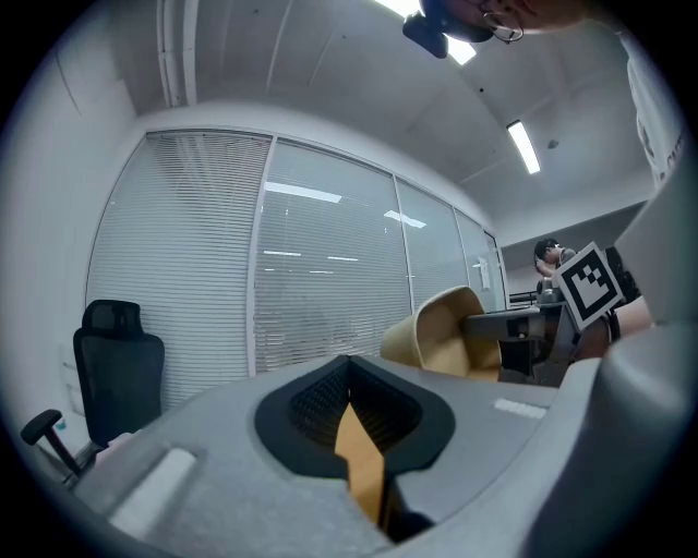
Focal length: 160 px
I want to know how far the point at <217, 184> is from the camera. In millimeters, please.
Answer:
761mm
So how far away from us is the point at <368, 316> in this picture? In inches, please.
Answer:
42.0in
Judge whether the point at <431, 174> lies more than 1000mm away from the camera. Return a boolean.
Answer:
True
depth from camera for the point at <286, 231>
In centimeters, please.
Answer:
92.3cm
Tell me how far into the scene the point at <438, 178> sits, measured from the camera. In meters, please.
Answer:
2.016m
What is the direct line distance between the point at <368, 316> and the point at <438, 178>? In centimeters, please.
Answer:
228.3cm
